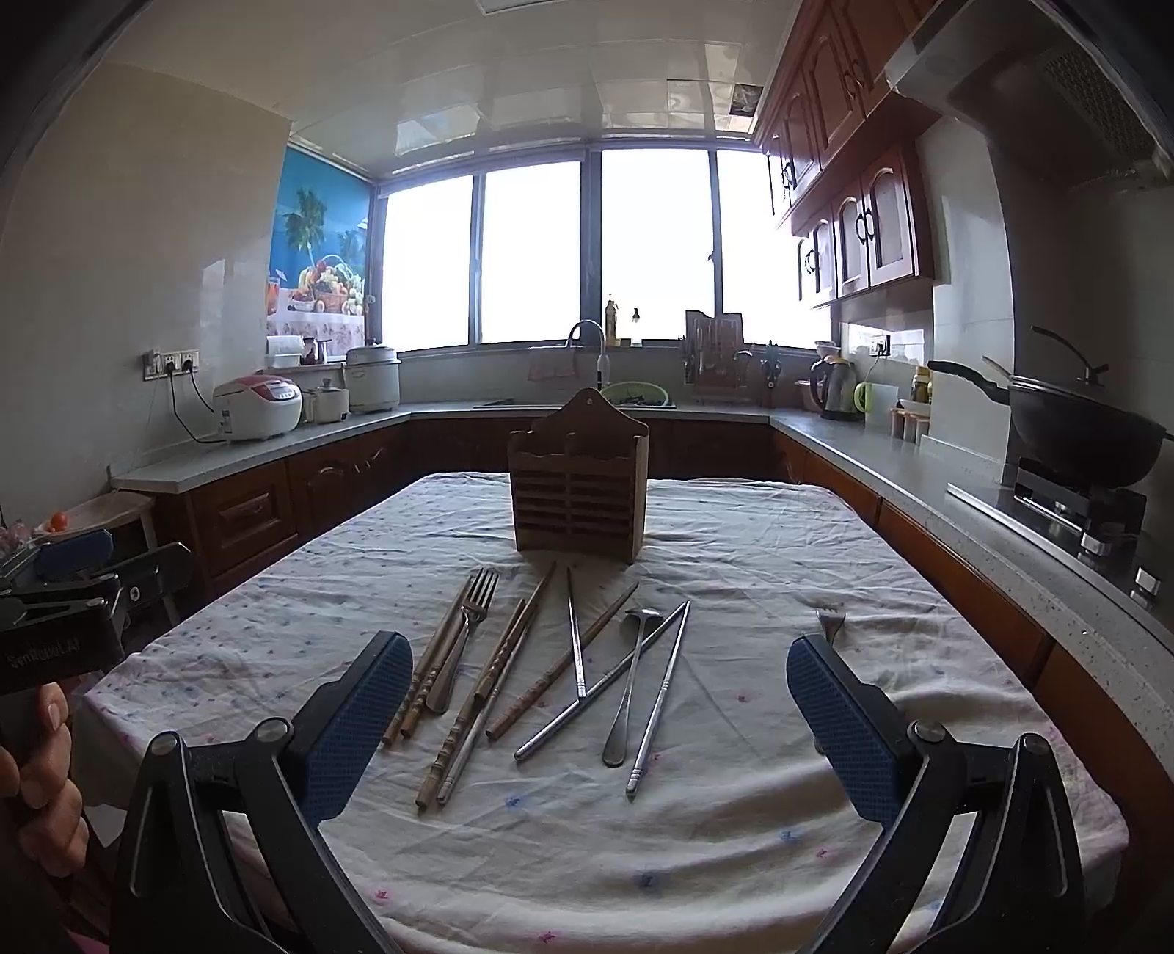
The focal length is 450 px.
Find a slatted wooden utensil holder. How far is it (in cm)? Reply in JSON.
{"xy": [580, 465], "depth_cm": 44.1}
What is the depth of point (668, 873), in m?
0.141
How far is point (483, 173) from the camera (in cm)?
188.0
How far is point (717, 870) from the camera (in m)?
0.139
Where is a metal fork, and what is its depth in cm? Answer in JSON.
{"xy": [475, 607], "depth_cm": 35.1}
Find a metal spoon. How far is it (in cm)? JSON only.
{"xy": [637, 621], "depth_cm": 34.6}
